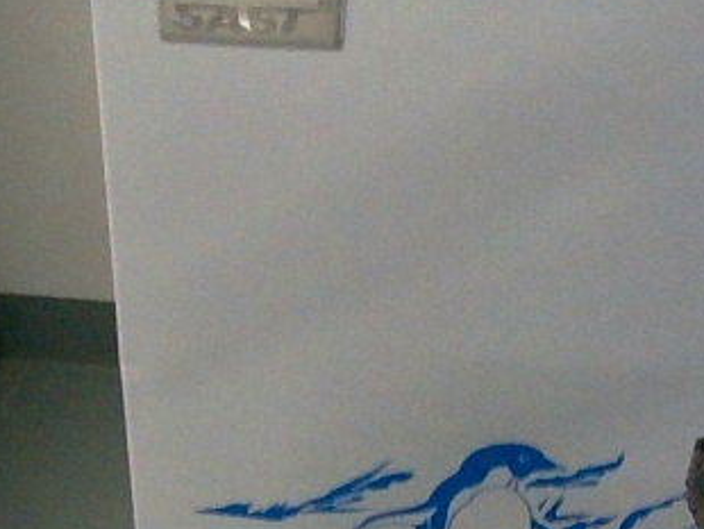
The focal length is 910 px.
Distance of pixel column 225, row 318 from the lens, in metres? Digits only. 0.418
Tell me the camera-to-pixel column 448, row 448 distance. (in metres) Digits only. 0.444
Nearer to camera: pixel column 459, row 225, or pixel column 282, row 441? pixel column 459, row 225
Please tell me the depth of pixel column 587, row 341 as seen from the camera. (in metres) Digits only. 0.408
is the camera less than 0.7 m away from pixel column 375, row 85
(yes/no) Yes.
